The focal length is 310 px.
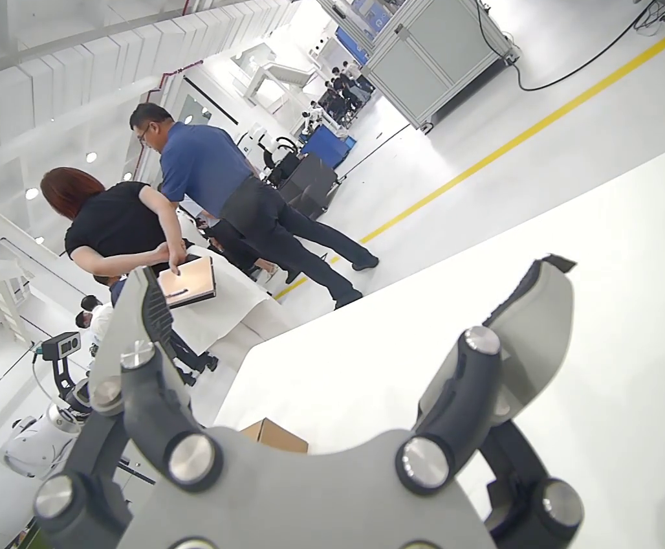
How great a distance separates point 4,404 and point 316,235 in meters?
5.587

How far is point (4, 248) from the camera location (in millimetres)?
4021

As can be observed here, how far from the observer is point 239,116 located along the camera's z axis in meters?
5.405

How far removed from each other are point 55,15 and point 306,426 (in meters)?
5.849

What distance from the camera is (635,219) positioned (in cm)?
26.5

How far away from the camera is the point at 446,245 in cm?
158.3

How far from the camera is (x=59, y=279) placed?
436.6cm

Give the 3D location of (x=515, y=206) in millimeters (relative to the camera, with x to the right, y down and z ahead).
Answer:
(815, -306, 1342)

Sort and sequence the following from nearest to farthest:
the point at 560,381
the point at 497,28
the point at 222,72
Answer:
the point at 560,381 → the point at 497,28 → the point at 222,72

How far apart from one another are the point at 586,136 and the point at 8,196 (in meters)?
6.575

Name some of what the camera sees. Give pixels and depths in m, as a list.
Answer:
- carton (273,433): 0.429 m
- table (629,307): 0.234 m

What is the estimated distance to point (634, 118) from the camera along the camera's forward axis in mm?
1067

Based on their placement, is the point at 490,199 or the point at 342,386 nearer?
the point at 342,386

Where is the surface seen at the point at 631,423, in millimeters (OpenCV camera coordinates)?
(197, 99, 198)

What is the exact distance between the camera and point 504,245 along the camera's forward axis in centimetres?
38.3

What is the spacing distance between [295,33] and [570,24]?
497.9 centimetres

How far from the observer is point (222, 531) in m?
0.052

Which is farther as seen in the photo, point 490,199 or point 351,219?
point 351,219
